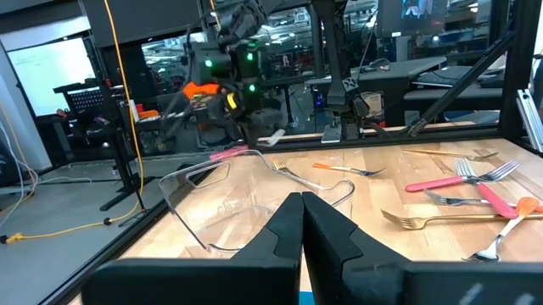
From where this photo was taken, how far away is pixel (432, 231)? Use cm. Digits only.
36.9
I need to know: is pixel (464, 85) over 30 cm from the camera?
Yes
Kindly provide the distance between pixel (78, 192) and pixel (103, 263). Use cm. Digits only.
357.8
